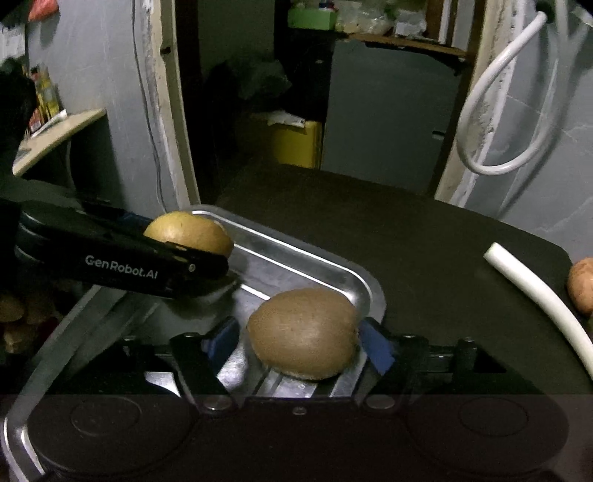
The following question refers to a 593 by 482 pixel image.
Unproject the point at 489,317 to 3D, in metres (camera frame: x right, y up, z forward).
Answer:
(0.169, -0.056, 0.202)

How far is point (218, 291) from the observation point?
21.1 centimetres

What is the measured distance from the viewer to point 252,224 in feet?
0.794

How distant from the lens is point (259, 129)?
143.5 cm

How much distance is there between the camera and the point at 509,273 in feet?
0.722

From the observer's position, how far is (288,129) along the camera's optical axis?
139.7 centimetres

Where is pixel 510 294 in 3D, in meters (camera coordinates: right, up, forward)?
(0.211, -0.041, 0.218)

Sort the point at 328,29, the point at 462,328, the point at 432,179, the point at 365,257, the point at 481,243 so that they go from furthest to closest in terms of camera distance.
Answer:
1. the point at 328,29
2. the point at 432,179
3. the point at 481,243
4. the point at 365,257
5. the point at 462,328

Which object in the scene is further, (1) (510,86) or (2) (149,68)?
(2) (149,68)

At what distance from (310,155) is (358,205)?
130.1cm

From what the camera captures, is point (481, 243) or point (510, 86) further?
point (510, 86)

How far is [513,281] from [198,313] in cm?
29.4

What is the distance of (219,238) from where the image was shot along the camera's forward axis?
0.191m

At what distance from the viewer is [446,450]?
0.113 ft

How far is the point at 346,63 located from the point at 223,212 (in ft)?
2.525

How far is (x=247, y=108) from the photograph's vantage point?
135.9 cm

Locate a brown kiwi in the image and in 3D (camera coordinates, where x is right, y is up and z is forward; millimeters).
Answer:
(304,334), at (2, -43, 146)
